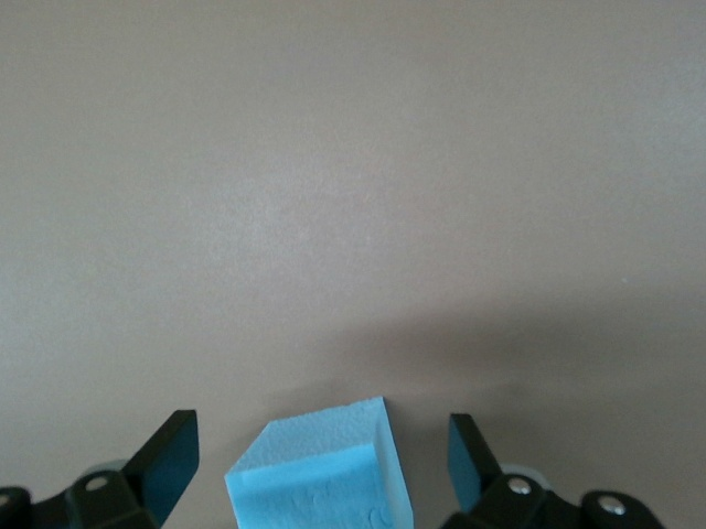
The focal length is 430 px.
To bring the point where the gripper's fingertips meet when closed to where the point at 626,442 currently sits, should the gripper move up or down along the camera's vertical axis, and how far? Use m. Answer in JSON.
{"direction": "down", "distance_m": 0.022}

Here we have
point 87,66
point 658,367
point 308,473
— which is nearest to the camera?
point 308,473

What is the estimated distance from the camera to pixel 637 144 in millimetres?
199

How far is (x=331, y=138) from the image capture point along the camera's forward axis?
21.5 cm

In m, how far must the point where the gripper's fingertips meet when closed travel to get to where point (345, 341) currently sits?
0.05

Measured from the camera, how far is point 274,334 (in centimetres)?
21.5

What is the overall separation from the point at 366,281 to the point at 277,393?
72 millimetres

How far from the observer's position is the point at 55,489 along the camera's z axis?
0.744 ft

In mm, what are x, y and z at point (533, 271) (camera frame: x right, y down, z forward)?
(85, 3, 203)

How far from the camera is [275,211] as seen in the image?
21.7cm

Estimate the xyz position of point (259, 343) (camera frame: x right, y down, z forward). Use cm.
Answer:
(-4.9, 3.9, 21.6)

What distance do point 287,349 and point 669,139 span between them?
0.21 meters

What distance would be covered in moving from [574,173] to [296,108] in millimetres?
140

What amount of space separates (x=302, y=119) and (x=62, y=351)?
0.18 meters

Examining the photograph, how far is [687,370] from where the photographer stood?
19.4 cm

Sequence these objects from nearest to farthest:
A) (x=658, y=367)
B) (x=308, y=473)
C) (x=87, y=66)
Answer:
(x=308, y=473) → (x=658, y=367) → (x=87, y=66)

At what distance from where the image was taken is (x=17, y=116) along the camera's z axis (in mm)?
233

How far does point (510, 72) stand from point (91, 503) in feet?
0.76

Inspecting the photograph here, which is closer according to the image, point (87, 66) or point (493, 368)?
point (493, 368)

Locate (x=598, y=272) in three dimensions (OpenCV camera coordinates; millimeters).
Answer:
(114, 3, 200)

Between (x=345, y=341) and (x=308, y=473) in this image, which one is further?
(x=345, y=341)

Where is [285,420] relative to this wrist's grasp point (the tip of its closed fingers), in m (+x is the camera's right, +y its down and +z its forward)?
(-0.024, 0.016, 0.046)

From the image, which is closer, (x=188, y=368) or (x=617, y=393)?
(x=617, y=393)

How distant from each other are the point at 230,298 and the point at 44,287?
0.10 m

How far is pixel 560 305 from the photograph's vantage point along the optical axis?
20.1 centimetres

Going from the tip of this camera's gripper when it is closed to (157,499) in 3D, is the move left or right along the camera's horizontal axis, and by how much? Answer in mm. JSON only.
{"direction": "left", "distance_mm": 45}

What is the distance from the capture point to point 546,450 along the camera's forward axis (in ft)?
0.66
